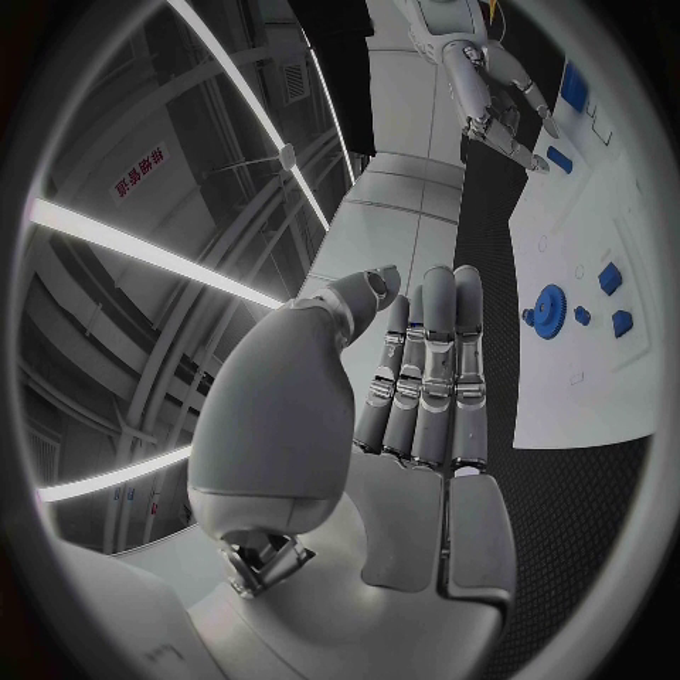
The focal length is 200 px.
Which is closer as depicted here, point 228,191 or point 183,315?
point 183,315

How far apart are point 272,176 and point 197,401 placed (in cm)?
270.3

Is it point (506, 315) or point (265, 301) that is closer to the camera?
point (506, 315)

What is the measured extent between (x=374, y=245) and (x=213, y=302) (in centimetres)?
192.7

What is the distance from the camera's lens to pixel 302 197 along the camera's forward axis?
2.572 metres

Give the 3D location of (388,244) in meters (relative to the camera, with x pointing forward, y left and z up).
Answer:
(1.672, -0.412, 0.718)

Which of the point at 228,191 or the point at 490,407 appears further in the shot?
the point at 228,191

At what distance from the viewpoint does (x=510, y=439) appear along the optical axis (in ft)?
0.715

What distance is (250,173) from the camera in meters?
2.170

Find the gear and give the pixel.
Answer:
(548, 302)

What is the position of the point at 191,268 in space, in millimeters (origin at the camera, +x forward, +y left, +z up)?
(1232, 1232, 473)

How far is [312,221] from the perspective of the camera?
11.355ft

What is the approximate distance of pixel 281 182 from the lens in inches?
85.14

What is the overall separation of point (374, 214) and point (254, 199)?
1451mm

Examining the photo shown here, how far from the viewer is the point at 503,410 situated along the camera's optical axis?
260 millimetres

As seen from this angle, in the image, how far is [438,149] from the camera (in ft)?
5.009

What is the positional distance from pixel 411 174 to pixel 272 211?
184.2 cm

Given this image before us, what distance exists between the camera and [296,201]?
2601mm
